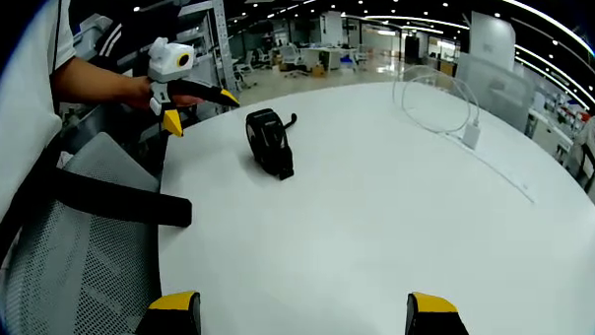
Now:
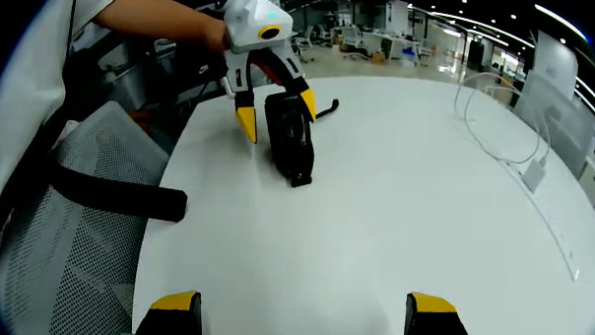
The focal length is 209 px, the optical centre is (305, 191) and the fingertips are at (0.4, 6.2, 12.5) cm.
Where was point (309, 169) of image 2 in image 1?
[290, 164]
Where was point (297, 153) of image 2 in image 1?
[280, 154]
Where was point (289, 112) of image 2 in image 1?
[270, 122]
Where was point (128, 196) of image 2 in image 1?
[138, 204]
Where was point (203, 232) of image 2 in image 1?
[209, 236]
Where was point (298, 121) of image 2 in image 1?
[279, 128]
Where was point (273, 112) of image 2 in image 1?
[257, 124]
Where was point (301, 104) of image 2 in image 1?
[276, 117]
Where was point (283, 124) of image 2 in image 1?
[267, 131]
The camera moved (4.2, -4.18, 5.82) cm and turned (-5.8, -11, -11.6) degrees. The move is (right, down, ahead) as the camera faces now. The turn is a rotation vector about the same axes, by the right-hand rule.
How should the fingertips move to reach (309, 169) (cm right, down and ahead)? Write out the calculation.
Match in image 1: (290, 164)
Lens distortion: small
Without the rotation = (290, 164) rotated by (5.8, 11, 11.6) degrees = (338, 144)
Shift in x = 338 - 309 = 29 px
Pixels from centre = 338 - 305 = 33 px
Depth = (focal length * move right - pixels from centre * move ahead) / shift = (209 * 4.2 - 33 * 5.82) / 29 = (877.8 - 192.06) / 29 = 685.74 / 29 = 23.6 cm
Right of the camera = (x - centre x) * depth / focal length = (309 - 305) * 23.6 / 209 = 0.5 cm
Down from the camera = (y - centre y) * depth / focal length = (169 - 191) * 23.6 / 209 = -2.5 cm
From the fingertips = (right, down, depth) - fingertips = (0.5, -2.5, 23.6) - (0.4, 6.2, 12.5) = (0.1, -8.7, 11.1) cm
Would closing now pinch that exact spot? no
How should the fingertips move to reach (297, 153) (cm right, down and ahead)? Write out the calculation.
Match in image 1: (280, 154)
Lens distortion: small
Without the rotation = (280, 154) rotated by (5.8, 11, 11.6) degrees = (330, 132)
Shift in x = 330 - 297 = 33 px
Pixels from centre = 330 - 305 = 25 px
Depth = (focal length * move right - pixels from centre * move ahead) / shift = (209 * 4.2 - 25 * 5.82) / 33 = (877.8 - 145.5) / 33 = 732.3 / 33 = 22.2 cm
Right of the camera = (x - centre x) * depth / focal length = (297 - 305) * 22.2 / 209 = -0.8 cm
Down from the camera = (y - centre y) * depth / focal length = (153 - 191) * 22.2 / 209 = -4.0 cm
From the fingertips = (right, down, depth) - fingertips = (-0.8, -4.0, 22.2) - (0.4, 6.2, 12.5) = (-1.2, -10.2, 9.7) cm
Would closing now pinch that exact spot? no
